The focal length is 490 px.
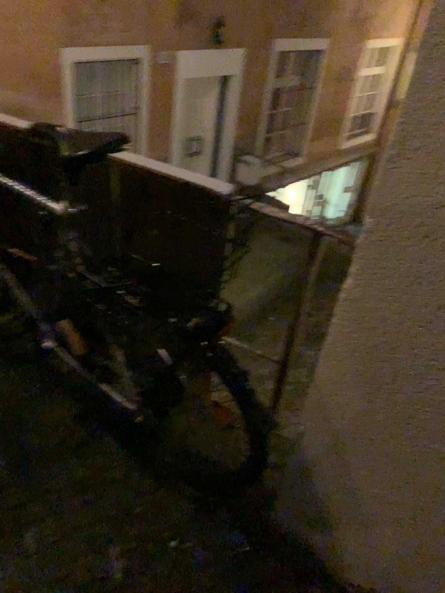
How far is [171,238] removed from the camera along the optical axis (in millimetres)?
1487

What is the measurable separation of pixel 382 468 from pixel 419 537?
18 cm

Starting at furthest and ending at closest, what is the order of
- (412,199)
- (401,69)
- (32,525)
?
(32,525)
(412,199)
(401,69)

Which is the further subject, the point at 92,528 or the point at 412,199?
the point at 92,528

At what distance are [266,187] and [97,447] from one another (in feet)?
3.36

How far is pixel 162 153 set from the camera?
139 centimetres

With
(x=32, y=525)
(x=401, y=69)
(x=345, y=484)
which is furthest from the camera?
(x=32, y=525)

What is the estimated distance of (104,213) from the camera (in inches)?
61.1

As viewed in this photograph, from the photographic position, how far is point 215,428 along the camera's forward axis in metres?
1.65

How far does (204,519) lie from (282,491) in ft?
0.88

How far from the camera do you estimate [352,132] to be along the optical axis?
0.84 meters

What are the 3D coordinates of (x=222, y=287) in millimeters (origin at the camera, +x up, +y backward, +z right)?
(7, -1201, 2)

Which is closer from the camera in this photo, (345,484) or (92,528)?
(345,484)

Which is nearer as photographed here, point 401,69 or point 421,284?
point 401,69

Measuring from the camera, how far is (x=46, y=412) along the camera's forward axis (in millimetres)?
1720

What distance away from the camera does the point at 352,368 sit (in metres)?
1.04

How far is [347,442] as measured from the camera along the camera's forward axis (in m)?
1.14

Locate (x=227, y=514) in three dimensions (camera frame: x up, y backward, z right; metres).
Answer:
(-0.68, -1.49, 0.02)

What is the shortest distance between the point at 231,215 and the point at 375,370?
0.55 meters

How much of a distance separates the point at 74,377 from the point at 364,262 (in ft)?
4.30

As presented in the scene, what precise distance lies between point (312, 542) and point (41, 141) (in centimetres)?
142

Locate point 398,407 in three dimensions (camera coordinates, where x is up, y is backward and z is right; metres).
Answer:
(-0.24, -1.01, 0.36)

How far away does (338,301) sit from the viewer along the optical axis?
100cm
